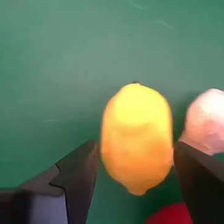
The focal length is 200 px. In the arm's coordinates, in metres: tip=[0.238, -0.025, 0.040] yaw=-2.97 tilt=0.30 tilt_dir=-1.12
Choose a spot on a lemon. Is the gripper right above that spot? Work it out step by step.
Lemon: pixel (136, 137)
Spot straight below the gripper: (138, 147)
Offset right in the image ≈ -0.001 m
Offset up in the image ≈ 0.006 m
Image right, in the arm's axes = (cos(yaw), sin(yaw)) = (cos(-2.97), sin(-2.97)) = (-0.985, -0.171)
Image up, in the arm's axes = (-sin(yaw), cos(yaw)) = (0.171, -0.985)
Move = offset right × image right + offset up × image up = -0.001 × (-0.985, -0.171) + 0.006 × (0.171, -0.985) = (0.002, -0.006) m
Target = tip + move = (0.238, -0.025) + (0.002, -0.006) = (0.240, -0.031) m
Length of the move = √(0.002² + (-0.006)²) = 0.006 m
Lined up (within 0.02 m)? 0.006 < 0.02, so yes
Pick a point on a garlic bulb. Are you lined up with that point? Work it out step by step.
Garlic bulb: pixel (219, 121)
Spot straight below the gripper: (138, 147)
Offset right in the image ≈ 0.049 m
Offset up in the image ≈ 0.013 m
Image right, in the arm's axes = (cos(yaw), sin(yaw)) = (cos(-2.97), sin(-2.97)) = (-0.985, -0.171)
Image up, in the arm's axes = (-sin(yaw), cos(yaw)) = (0.171, -0.985)
Move = offset right × image right + offset up × image up = 0.049 × (-0.985, -0.171) + 0.013 × (0.171, -0.985) = (-0.046, -0.021) m
Target = tip + move = (0.238, -0.025) + (-0.046, -0.021) = (0.192, -0.046) m
Length of the move = √((-0.046)² + (-0.021)²) = 0.051 m
Lined up (within 0.02 m)? 0.051 ≥ 0.02, so no
